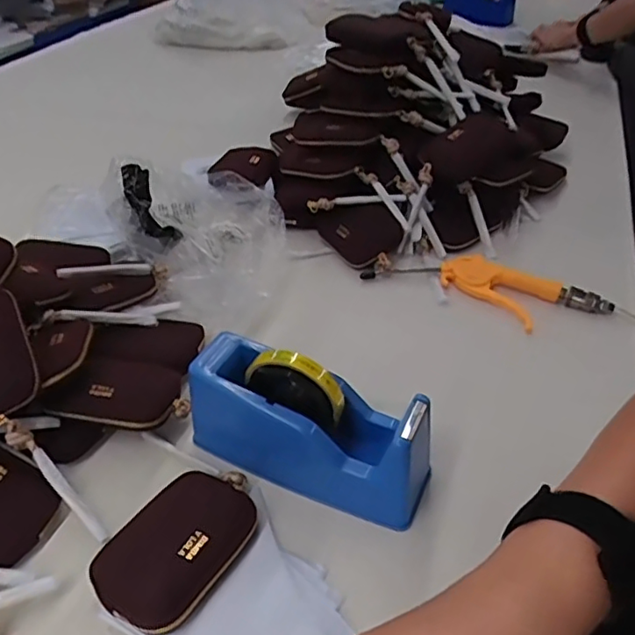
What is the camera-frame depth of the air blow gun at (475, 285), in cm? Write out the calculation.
Edge pixels: (361, 274), (614, 310)
Physical span parallel to the image plane ≈ 30.2 cm
Apparent span = √((614 - 361)² + (310 - 274)²) = 256 px
Focal length ≈ 570 px
Depth = focal length · physical span / apparent span = 570 · 30.2 / 256 = 67.2 cm
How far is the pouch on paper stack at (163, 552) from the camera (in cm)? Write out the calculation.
Edge pixels: (109, 615), (246, 479)
Physical span parallel to the image plane ≈ 14.3 cm
Apparent span = √((246 - 109)² + (615 - 479)²) = 193 px
Depth = focal length · physical span / apparent span = 570 · 14.3 / 193 = 42.2 cm
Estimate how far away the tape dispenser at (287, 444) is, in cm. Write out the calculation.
Edge pixels: (190, 391), (430, 469)
Physical span parallel to the image plane ≈ 20.9 cm
Apparent span = √((430 - 190)² + (469 - 391)²) = 252 px
Depth = focal length · physical span / apparent span = 570 · 20.9 / 252 = 47.3 cm
